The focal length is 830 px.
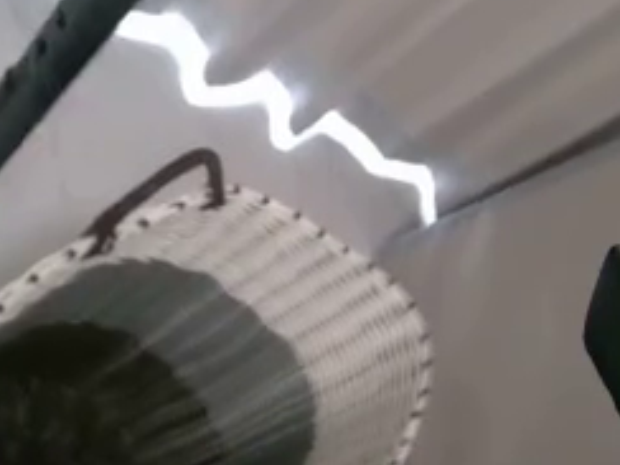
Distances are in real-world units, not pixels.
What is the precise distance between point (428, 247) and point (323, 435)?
0.729 meters

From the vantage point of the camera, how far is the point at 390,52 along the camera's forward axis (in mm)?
1413

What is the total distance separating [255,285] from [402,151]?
2.955 ft

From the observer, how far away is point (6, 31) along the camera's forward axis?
3.928 ft

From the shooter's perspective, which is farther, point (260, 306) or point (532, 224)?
point (532, 224)

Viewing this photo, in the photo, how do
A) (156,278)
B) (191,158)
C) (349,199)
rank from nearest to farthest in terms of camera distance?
1. (191,158)
2. (156,278)
3. (349,199)

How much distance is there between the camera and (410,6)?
1.347m

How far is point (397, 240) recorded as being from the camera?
1592 millimetres

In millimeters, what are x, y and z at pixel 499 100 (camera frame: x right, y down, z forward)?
(333, -234, 1548)

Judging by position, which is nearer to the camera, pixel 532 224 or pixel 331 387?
pixel 331 387

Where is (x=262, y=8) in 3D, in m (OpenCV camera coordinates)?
(-0.079, -0.357, 1.355)

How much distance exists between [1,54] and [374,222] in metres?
0.751

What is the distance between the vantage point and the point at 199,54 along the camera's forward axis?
1.420m

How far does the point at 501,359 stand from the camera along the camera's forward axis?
133.7cm

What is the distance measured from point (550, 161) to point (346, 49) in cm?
42.2

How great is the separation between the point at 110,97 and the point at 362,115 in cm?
51.4

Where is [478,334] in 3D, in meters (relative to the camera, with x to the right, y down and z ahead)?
(0.272, 0.168, 1.379)

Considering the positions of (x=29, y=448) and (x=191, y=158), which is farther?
(x=29, y=448)

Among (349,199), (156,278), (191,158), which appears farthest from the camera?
(349,199)

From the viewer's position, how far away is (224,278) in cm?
83.8

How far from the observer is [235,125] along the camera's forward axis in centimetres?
146.0

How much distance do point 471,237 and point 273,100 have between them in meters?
0.426

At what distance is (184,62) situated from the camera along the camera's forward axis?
1.416 meters
